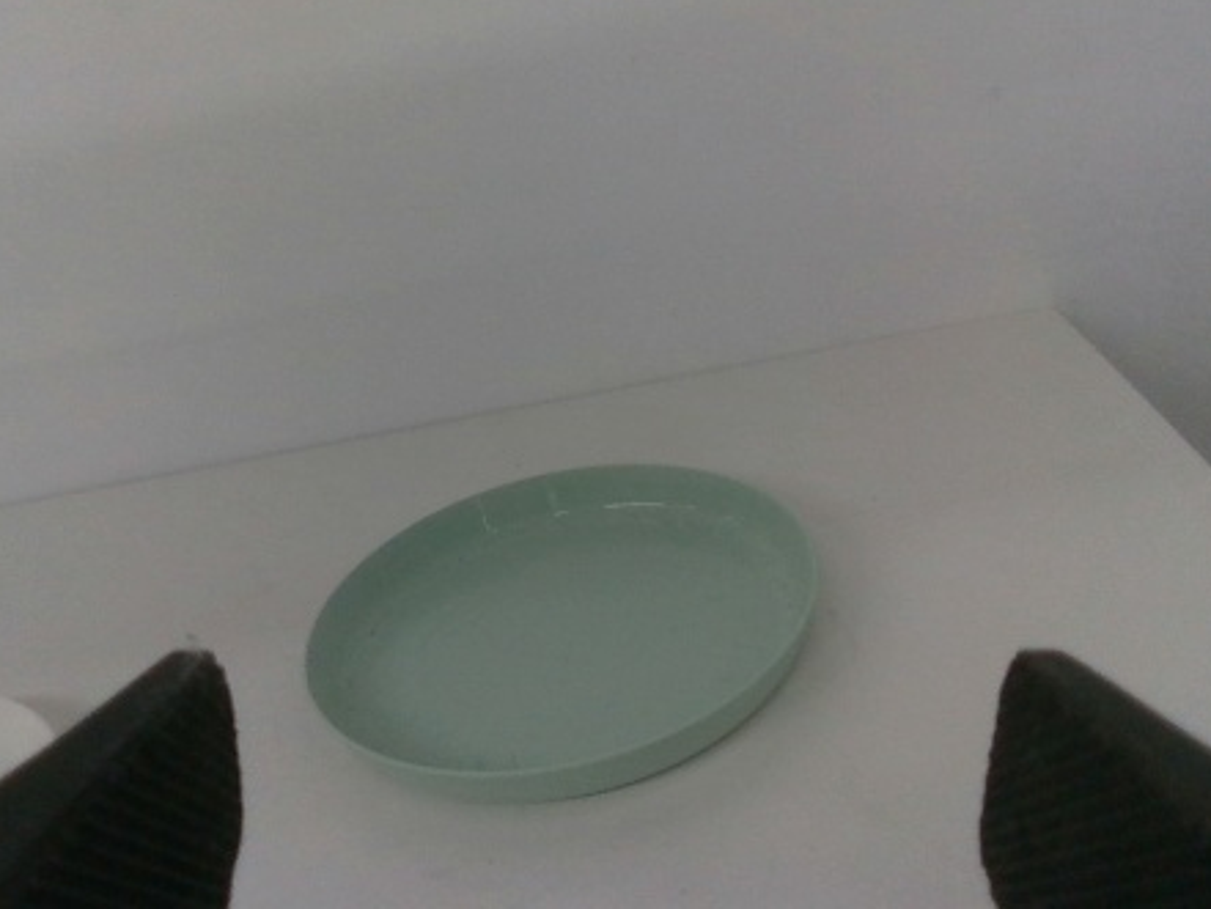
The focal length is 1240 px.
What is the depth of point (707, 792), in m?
0.37
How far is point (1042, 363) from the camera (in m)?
0.57
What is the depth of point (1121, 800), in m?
0.09
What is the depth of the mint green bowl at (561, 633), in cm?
43.0
